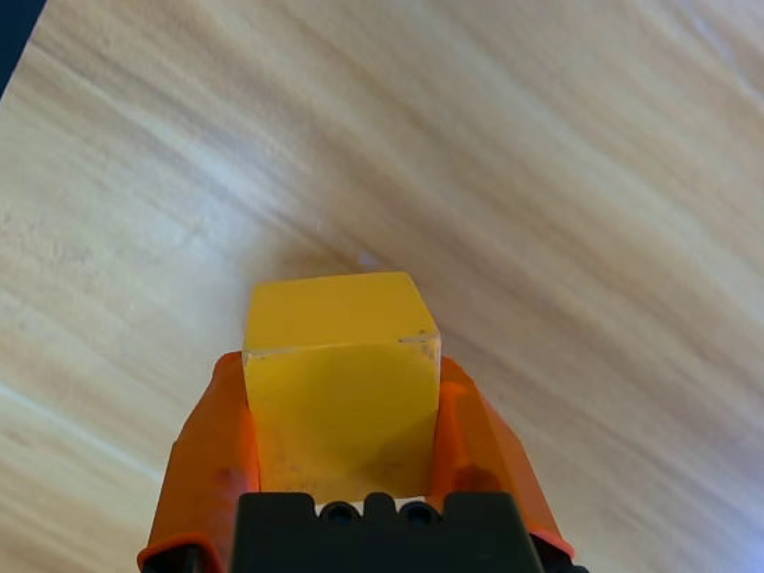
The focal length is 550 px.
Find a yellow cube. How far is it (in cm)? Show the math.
Location: (342, 348)
Edge pixels: (247, 395), (438, 381)
Size in the image = √((438 - 247)² + (395 - 381)²) = 192 px
Physical size ≈ 4.0 cm
Depth = focal length · physical size / size in the image = 550 · 4.0 / 192 = 11.5 cm
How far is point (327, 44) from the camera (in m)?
0.139
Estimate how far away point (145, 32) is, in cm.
13.7
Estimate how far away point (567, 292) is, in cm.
16.5
